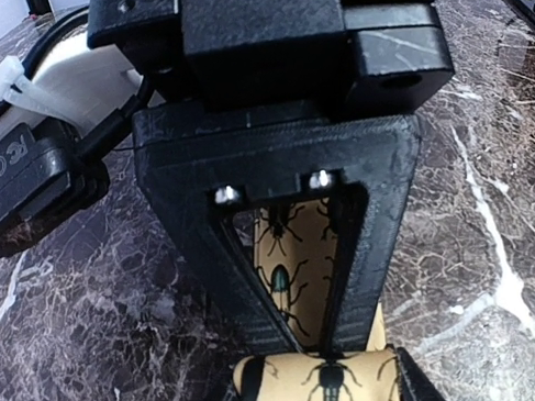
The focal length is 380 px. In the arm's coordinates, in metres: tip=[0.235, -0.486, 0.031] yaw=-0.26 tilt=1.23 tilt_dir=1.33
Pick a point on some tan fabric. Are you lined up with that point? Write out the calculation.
Tan fabric: at (358, 397)
Going straight down, the gripper lands at: (320, 367)
Error right in the image: about 0.009 m
Error up in the image: about -0.014 m
Image right, in the arm's axes = (cos(yaw), sin(yaw)) = (cos(-0.26), sin(-0.26)) = (0.966, -0.257)
Image up, in the arm's axes = (-sin(yaw), cos(yaw)) = (0.257, 0.966)
Move = error right * image right + error up * image up = 0.009 * (0.966, -0.257) + (-0.014) * (0.257, 0.966) = (0.005, -0.016) m
New position = tip + move = (0.235, -0.486) + (0.005, -0.016) = (0.240, -0.502) m
Length of the move = sqrt(0.005^2 + (-0.016)^2) = 0.017 m
Lined up (within 0.02 m)? 0.017 < 0.02, so yes
